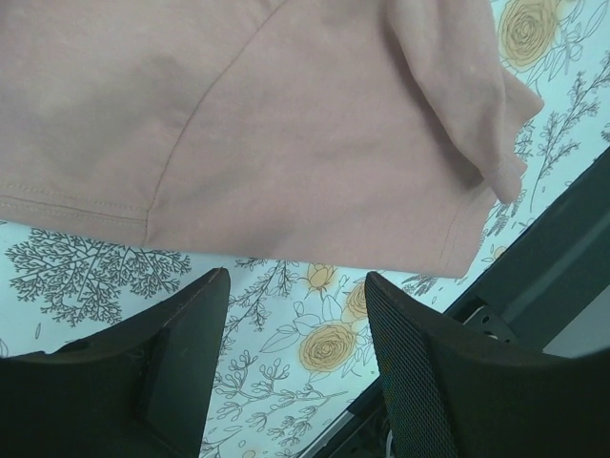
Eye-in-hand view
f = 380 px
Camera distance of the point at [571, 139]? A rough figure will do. ~24 centimetres
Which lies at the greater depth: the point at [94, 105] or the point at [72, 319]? the point at [72, 319]
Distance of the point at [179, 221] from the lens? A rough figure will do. ~18 centimetres
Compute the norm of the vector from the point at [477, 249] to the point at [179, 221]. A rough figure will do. ~19 centimetres
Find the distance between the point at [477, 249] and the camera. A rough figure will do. ~25 centimetres
